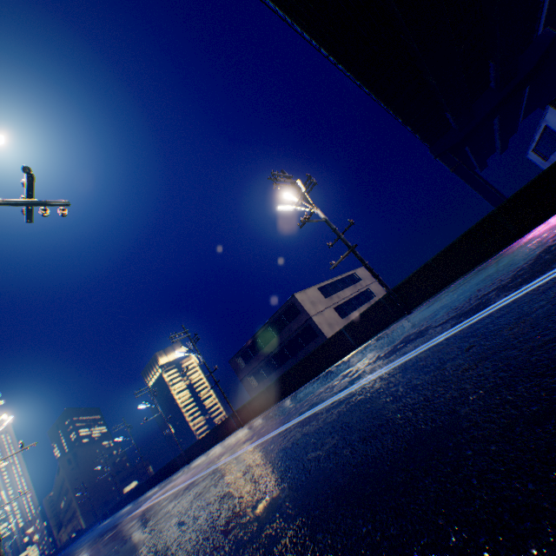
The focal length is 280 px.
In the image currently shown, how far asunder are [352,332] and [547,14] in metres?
46.4

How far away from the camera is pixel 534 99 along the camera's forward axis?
60.6 m

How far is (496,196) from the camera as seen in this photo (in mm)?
37531

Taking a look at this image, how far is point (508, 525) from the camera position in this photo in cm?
132

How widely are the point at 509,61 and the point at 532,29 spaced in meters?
6.59

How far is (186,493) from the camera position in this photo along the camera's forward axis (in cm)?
981

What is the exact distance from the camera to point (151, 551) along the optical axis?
225 inches

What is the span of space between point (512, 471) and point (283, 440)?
5.93 meters

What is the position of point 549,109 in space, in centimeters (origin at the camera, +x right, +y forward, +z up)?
(1611, 1650, 998)

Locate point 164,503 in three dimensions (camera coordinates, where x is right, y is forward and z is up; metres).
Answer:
(-4.79, 11.73, -9.52)

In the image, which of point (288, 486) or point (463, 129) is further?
point (463, 129)

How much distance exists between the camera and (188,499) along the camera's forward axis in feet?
27.5

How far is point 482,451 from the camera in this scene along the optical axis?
1863 mm

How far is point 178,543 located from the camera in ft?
16.0

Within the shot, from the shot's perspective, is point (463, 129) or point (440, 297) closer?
point (440, 297)

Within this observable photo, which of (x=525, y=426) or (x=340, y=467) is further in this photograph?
(x=340, y=467)

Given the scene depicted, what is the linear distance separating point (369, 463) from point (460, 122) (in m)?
44.6

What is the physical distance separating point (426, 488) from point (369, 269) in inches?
470

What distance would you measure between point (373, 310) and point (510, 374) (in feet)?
38.5

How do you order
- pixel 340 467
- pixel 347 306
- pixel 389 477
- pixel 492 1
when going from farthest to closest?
1. pixel 347 306
2. pixel 492 1
3. pixel 340 467
4. pixel 389 477

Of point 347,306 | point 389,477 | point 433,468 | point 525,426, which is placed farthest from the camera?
point 347,306

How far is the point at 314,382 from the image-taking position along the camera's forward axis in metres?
14.4

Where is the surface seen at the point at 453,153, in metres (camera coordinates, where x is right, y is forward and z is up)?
(25.33, 40.22, 18.04)
